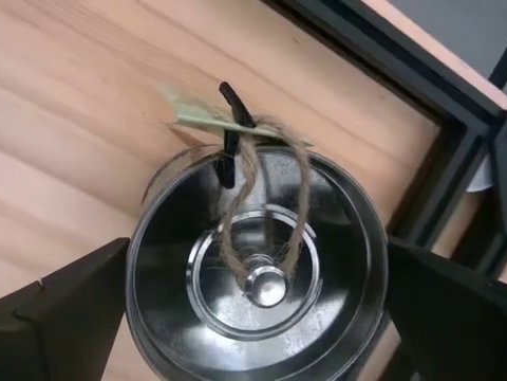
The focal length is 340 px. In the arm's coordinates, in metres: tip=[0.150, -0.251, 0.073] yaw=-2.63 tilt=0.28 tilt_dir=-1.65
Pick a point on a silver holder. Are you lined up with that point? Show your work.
Silver holder: at (256, 269)
Going straight down, the gripper lands at: (253, 250)
Gap right in the picture ≈ -0.005 m
Gap up in the picture ≈ 0.001 m
Picture right, in the arm's axes = (cos(yaw), sin(yaw)) = (cos(-2.63), sin(-2.63)) = (-0.872, -0.490)
Picture up, in the arm's axes = (-sin(yaw), cos(yaw)) = (0.490, -0.872)
Move = gap right * picture right + gap up * picture up = -0.005 * (-0.872, -0.490) + 0.001 * (0.490, -0.872) = (0.005, 0.002) m
Goal = tip + move = (0.150, -0.251) + (0.005, 0.002) = (0.155, -0.249) m
Length of the move = sqrt(0.005^2 + 0.002^2) = 0.005 m
Lined up (within 0.02 m)? 0.005 < 0.02, so yes
